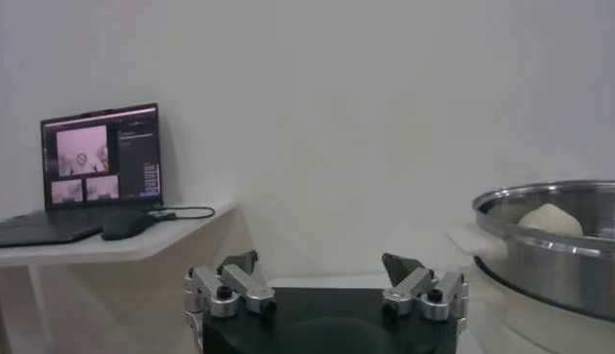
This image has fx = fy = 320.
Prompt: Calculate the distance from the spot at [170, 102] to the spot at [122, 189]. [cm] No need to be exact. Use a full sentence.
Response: The distance from the spot at [170, 102] to the spot at [122, 189] is 25 cm.

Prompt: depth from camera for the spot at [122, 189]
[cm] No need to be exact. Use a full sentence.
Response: In this image, the depth of the spot at [122, 189] is roughly 81 cm.

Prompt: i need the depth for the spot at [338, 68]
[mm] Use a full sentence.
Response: The spot at [338, 68] appears at a camera distance of 723 mm.

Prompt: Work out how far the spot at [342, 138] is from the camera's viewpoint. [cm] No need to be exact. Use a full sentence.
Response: Along the camera's viewing axis, the spot at [342, 138] is 74 cm out.

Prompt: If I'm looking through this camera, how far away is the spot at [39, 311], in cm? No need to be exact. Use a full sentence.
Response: In camera coordinates, the spot at [39, 311] has a depth of 97 cm.

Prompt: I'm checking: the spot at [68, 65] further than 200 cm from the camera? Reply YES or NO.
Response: NO.

